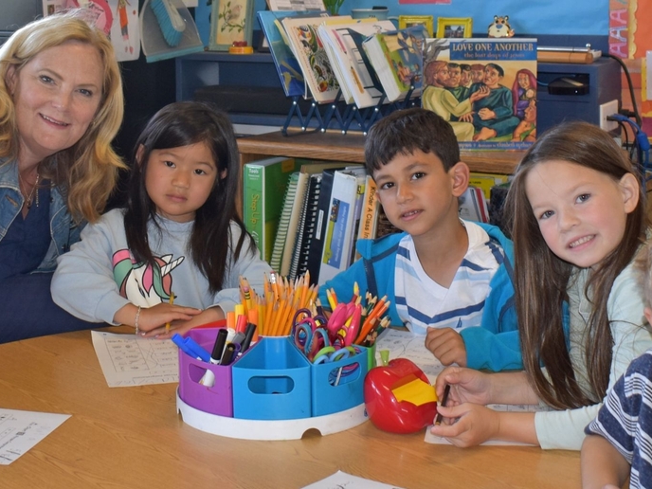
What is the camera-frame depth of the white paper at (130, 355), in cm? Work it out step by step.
Opposite edges: (94, 350), (179, 352)
True size across the line of sight ≈ 11.9 cm
Apparent size = √((179 − 94)² + (352 − 350)²) = 85 px
Focal length ≈ 1120 px
Distance = focal length × true size / apparent size = 1120 × 11.9 / 85 = 156.8 cm
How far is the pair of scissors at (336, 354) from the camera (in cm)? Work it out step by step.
Opposite edges: (314, 358), (360, 351)
True size across the line of sight ≈ 5.2 cm
Apparent size = √((360 − 314)² + (358 − 351)²) = 47 px
Distance = focal length × true size / apparent size = 1120 × 5.2 / 47 = 123.9 cm
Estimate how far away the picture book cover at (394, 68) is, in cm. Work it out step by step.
Opposite edges: (393, 30), (393, 102)
True size across the line of sight ≈ 17.1 cm
Apparent size = 102 − 30 = 72 px
Distance = focal length × true size / apparent size = 1120 × 17.1 / 72 = 266.0 cm
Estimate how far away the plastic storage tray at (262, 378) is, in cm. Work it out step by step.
Opposite edges: (179, 377), (365, 377)
True size across the line of sight ≈ 20.7 cm
Apparent size = 365 − 179 = 186 px
Distance = focal length × true size / apparent size = 1120 × 20.7 / 186 = 124.6 cm
